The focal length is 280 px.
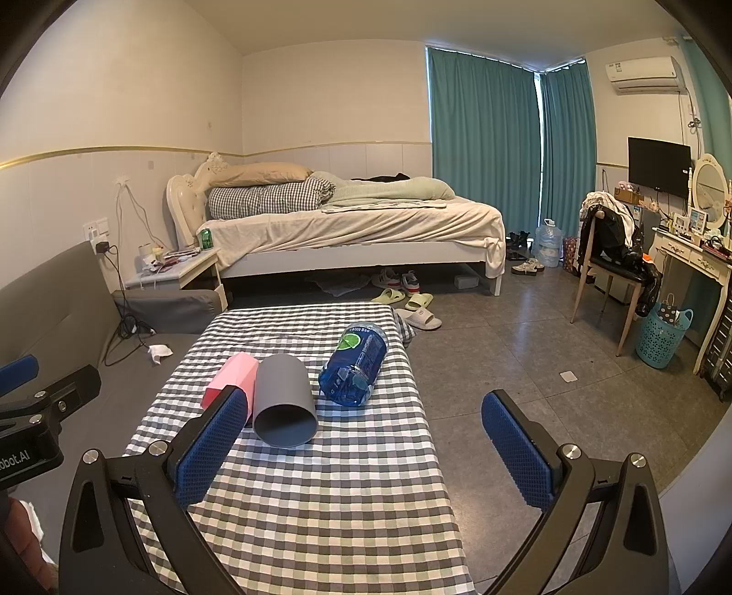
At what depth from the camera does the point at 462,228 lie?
1.61 metres

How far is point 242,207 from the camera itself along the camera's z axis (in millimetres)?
1648

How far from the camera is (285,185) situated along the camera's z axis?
1.70 meters

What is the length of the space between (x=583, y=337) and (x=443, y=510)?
1622mm

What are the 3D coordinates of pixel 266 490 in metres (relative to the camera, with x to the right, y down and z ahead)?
(-0.101, 0.187, 0.230)

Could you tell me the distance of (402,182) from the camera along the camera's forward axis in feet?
6.80

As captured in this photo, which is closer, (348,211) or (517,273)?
(348,211)

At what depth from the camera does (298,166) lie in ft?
5.79

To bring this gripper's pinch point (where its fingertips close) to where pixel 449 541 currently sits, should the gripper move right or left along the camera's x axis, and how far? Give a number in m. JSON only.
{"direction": "right", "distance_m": 0.072}

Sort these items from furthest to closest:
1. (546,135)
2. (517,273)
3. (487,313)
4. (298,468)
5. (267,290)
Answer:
(546,135) → (517,273) → (267,290) → (487,313) → (298,468)

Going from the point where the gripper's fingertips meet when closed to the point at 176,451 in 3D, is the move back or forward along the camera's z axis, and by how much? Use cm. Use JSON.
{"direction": "back", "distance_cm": 6.7}

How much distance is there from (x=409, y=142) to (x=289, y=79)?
1583 millimetres

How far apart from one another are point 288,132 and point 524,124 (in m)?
2.91

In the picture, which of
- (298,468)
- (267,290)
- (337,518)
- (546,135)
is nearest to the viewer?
(337,518)

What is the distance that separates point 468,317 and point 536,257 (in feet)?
5.24

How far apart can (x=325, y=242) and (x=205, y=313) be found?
89.0 centimetres

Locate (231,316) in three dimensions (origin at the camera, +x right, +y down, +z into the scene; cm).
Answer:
(-30.0, 2.0, 58.0)

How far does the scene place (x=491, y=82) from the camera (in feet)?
7.80

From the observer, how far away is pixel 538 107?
8.187 ft

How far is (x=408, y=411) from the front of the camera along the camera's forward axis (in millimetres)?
331

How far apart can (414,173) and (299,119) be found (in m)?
1.44

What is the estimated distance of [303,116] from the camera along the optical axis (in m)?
2.54

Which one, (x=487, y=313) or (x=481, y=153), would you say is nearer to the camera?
(x=487, y=313)

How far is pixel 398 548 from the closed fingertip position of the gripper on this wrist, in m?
0.18

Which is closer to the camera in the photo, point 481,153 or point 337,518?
point 337,518

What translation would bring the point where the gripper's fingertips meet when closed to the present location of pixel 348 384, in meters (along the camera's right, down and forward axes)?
(-0.021, 0.055, 0.195)

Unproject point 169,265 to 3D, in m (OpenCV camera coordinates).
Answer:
(-1.007, -0.214, 1.183)
